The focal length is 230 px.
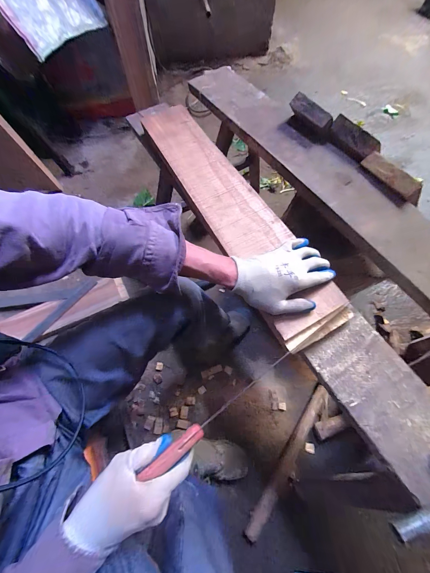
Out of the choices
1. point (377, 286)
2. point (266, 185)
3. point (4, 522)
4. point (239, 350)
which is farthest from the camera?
point (266, 185)

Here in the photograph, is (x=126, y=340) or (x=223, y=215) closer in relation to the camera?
(x=126, y=340)

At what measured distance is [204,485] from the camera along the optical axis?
57.9cm

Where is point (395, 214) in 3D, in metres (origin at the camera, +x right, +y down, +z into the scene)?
(0.387, -0.155, 0.497)

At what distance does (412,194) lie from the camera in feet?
1.644

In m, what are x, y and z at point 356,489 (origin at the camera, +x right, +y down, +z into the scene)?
(0.389, 0.555, 0.634)

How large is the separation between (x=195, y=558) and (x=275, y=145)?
921 millimetres

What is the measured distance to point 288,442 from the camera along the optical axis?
0.734 metres

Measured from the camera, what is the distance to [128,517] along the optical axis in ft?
0.792

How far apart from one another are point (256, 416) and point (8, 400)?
0.674 meters

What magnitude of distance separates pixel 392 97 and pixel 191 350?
1.932 metres

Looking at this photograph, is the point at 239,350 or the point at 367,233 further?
the point at 239,350

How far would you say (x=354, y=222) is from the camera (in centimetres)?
49.6

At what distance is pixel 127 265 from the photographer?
0.317 meters

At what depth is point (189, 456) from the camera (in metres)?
0.291

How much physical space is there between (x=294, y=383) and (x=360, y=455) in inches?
9.94

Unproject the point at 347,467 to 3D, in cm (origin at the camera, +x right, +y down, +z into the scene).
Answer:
(38.0, 51.8, 66.1)

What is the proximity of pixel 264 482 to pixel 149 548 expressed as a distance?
43.6 cm

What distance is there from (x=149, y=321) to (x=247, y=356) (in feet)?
1.666

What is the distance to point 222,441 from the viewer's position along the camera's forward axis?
702mm

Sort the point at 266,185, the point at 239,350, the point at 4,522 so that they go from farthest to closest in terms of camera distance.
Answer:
the point at 266,185 → the point at 239,350 → the point at 4,522

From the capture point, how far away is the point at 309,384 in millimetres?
814
